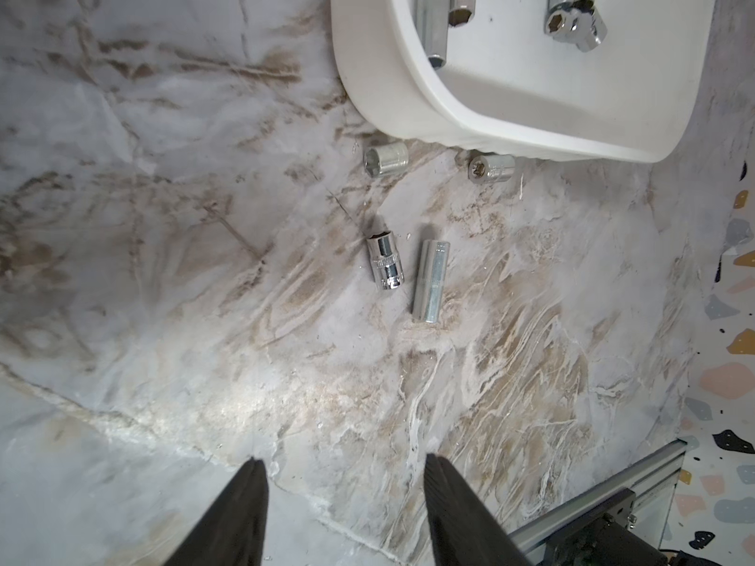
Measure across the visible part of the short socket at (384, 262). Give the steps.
Real size ≈ 3.0 cm
Edge pixels: (377, 234), (392, 288)
Size in pixels = sqrt((392 - 377)^2 + (288 - 234)^2) = 56 px
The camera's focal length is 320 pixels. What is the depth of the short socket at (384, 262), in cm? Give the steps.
Depth = focal length * real size / size in pixels = 320 * 3.0 / 56 = 17.1 cm
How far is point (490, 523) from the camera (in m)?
0.067
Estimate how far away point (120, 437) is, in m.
0.141
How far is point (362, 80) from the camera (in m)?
0.138
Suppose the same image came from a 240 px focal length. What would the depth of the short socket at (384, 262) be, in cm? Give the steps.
Depth = focal length * real size / size in pixels = 240 * 3.0 / 56 = 12.9 cm
